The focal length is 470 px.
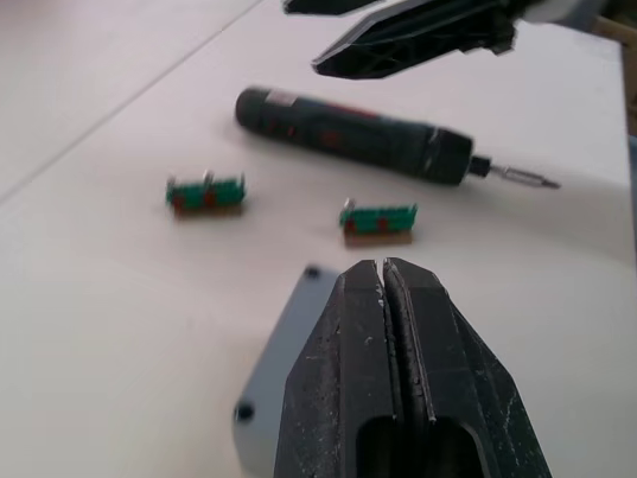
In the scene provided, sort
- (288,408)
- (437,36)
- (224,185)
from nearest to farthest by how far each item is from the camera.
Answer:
(288,408), (437,36), (224,185)

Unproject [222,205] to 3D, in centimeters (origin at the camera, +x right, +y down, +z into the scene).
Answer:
(-6.0, -2.1, 29.6)

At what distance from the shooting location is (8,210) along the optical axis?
0.913ft

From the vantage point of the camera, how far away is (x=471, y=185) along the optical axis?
33.4cm

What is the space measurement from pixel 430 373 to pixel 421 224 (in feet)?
0.819

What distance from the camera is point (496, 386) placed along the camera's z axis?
0.063 m

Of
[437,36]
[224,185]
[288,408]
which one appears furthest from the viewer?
[224,185]

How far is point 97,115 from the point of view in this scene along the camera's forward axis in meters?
0.344

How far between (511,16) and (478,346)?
0.628 feet

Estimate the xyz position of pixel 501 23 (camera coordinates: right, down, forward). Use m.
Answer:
(0.083, -0.098, 0.208)

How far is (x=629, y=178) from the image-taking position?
14.32 inches

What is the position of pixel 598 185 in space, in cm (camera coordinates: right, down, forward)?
(21.6, -4.1, 35.1)

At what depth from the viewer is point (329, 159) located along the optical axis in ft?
1.101

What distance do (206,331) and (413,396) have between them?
19.4cm

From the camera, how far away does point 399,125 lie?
0.310m

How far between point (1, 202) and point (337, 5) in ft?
0.737

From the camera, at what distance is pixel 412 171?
31.9 cm

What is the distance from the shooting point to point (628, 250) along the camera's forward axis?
0.310 m

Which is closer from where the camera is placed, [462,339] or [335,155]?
[462,339]

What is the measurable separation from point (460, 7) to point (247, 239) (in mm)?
166

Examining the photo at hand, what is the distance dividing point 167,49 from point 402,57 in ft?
0.917

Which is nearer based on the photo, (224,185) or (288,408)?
(288,408)

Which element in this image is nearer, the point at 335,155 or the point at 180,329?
the point at 180,329
